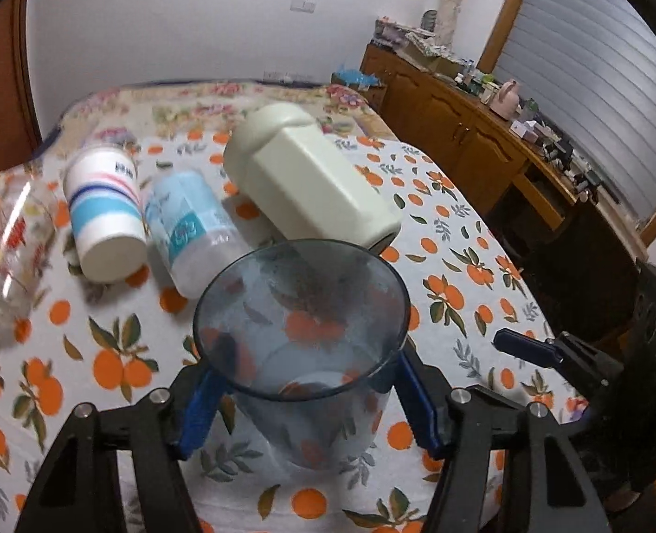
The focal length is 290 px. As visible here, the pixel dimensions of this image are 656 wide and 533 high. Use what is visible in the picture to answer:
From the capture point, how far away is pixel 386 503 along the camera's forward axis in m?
0.134

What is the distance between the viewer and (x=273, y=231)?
24.1 centimetres

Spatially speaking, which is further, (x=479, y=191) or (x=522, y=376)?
(x=479, y=191)

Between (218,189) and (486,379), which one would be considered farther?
(218,189)

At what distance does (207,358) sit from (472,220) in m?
0.376

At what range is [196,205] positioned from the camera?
0.161 metres

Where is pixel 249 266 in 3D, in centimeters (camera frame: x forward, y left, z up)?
(11.2, 3.2, 0.0)

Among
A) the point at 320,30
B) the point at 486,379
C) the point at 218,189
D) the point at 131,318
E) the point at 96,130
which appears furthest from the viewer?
the point at 320,30

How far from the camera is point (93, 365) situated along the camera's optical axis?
0.129 meters

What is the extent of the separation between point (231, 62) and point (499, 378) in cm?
222.1

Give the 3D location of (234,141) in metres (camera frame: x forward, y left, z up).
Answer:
(0.195, 0.070, 0.096)

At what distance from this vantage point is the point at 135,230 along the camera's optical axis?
0.499 ft

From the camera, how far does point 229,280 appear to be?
0.356ft

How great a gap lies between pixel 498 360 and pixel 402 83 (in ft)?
6.262

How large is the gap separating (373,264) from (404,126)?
6.129 feet

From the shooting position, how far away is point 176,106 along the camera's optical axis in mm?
844

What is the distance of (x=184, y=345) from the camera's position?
16.2 centimetres

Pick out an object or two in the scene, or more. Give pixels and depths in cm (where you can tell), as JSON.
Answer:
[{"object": "large cream jar", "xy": [310, 188], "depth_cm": 18.3}, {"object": "white striped cup", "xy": [101, 216], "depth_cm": 13.5}, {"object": "wooden cabinet", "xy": [477, 141], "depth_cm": 122.6}, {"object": "translucent blue-grey cup", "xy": [306, 365]}, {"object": "clear blue-labelled bottle", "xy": [189, 234]}]
